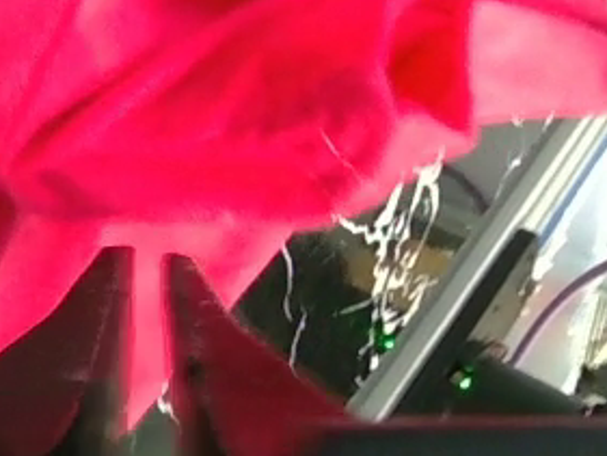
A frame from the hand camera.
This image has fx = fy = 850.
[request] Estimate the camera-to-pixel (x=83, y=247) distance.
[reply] The camera is 5.9 inches from pixel (x=83, y=247).
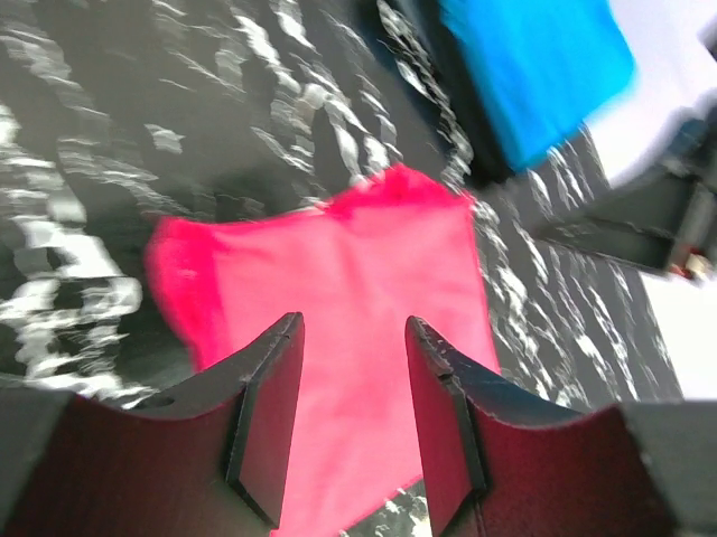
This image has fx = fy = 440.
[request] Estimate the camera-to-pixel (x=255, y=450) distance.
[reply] The camera is 3.4 inches from pixel (x=255, y=450).
